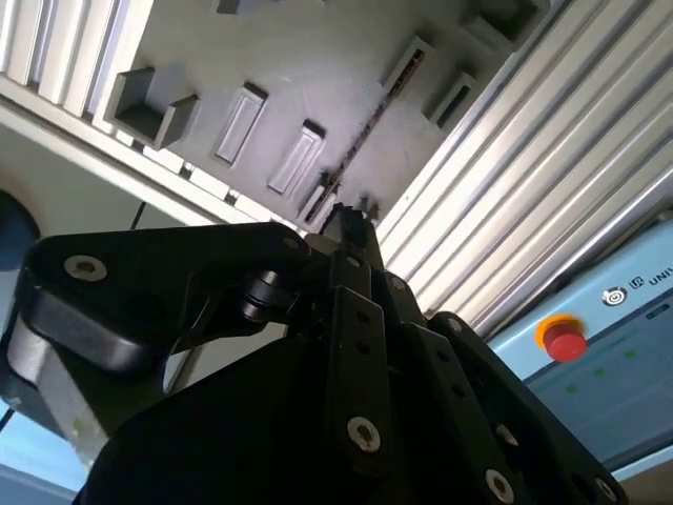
Looking through the camera, the red button is about 0.315 meters away.
The true width of the red button is 0.029 meters.
